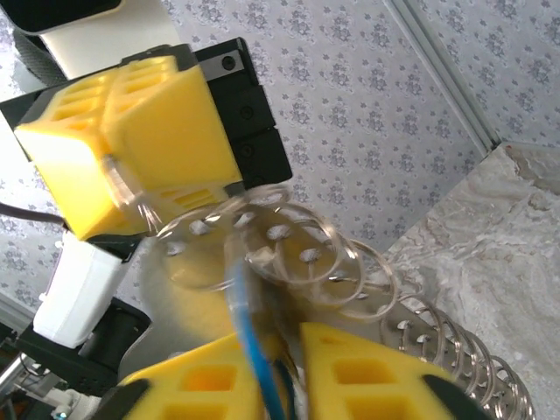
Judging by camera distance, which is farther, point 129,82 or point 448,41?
point 448,41

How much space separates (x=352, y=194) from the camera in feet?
2.633

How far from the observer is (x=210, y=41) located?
25.73 inches

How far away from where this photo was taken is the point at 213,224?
0.090 meters

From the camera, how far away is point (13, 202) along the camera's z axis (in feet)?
2.190

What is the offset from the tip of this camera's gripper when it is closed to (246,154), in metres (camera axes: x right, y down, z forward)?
(-0.017, -0.061, 0.062)

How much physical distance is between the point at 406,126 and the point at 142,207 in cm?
79.1

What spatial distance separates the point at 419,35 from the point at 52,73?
72.3 cm

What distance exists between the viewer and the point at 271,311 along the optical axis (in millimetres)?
87

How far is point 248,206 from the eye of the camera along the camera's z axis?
91 mm

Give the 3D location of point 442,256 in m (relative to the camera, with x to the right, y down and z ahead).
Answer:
(0.312, 0.090, 0.659)

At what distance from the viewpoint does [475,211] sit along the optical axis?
680mm

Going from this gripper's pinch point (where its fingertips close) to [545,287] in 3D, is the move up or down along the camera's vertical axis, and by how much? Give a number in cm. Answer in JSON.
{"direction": "down", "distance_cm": 7.5}

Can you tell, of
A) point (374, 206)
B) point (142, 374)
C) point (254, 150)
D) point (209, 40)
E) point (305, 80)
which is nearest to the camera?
point (142, 374)

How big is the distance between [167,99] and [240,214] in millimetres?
34

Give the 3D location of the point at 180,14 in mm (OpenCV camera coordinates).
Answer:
(-187, -365, 631)

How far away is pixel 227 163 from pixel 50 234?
75.8 cm

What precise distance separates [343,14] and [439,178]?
44.0 centimetres

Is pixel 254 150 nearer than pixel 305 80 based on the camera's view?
Yes

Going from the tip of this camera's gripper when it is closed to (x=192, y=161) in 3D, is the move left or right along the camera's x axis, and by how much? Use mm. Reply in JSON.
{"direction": "left", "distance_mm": 24}

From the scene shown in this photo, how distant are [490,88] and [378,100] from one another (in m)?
0.223

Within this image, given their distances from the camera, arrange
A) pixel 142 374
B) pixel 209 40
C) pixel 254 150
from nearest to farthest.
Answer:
pixel 142 374 < pixel 254 150 < pixel 209 40

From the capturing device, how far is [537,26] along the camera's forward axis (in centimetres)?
51.2

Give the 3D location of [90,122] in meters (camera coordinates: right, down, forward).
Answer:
(-0.044, -0.020, 0.078)

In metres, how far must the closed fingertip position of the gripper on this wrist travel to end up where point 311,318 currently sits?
0.009

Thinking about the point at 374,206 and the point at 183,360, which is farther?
the point at 374,206

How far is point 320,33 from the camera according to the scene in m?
0.688
